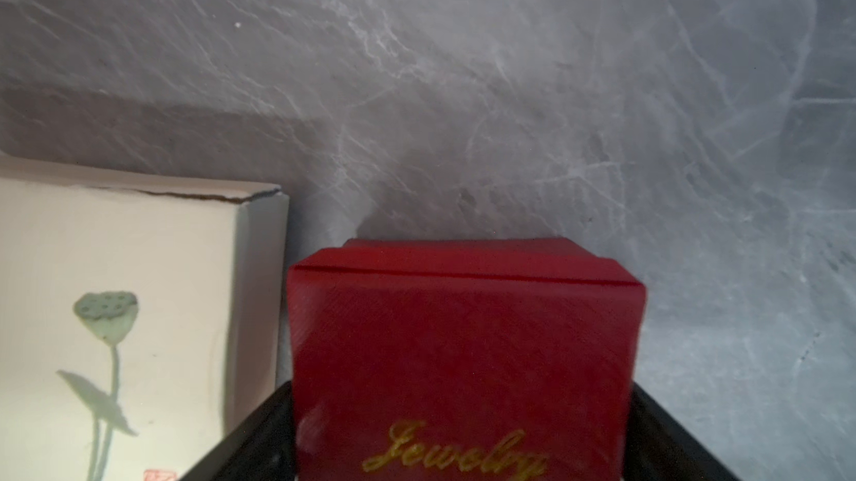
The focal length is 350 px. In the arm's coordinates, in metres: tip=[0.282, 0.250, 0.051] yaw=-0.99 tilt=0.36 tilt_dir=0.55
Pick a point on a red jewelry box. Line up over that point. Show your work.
Red jewelry box: pixel (464, 349)
Spot straight below the gripper: (460, 399)
Gap right in the image ≈ 0.000 m
Gap up in the image ≈ 0.019 m
Image right, in the arm's axes = (cos(yaw), sin(yaw)) = (cos(-0.99), sin(-0.99)) = (0.549, -0.836)
Image up, in the arm's axes = (-sin(yaw), cos(yaw)) = (0.836, 0.549)
Move = gap right × image right + gap up × image up = 0.000 × (0.549, -0.836) + 0.019 × (0.836, 0.549) = (0.016, 0.010) m
Target = tip + move = (0.282, 0.250) + (0.016, 0.010) = (0.298, 0.260) m
Distance to move = √(0.016² + 0.010²) = 0.019 m
Lined up before moving (within 0.02 m)? 0.019 < 0.02, so yes
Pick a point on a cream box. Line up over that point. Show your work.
Cream box: pixel (128, 268)
Spot straight below the gripper: (460, 399)
Gap right in the image ≈ -0.087 m
Gap up in the image ≈ 0.035 m
Image right, in the arm's axes = (cos(yaw), sin(yaw)) = (cos(-0.99), sin(-0.99)) = (0.549, -0.836)
Image up, in the arm's axes = (-sin(yaw), cos(yaw)) = (0.836, 0.549)
Move = gap right × image right + gap up × image up = -0.087 × (0.549, -0.836) + 0.035 × (0.836, 0.549) = (-0.019, 0.092) m
Target = tip + move = (0.282, 0.250) + (-0.019, 0.092) = (0.263, 0.342) m
Distance to move = √((-0.019)² + 0.092²) = 0.094 m
Lined up before moving (within 0.02 m)? 0.094 ≥ 0.02, so no
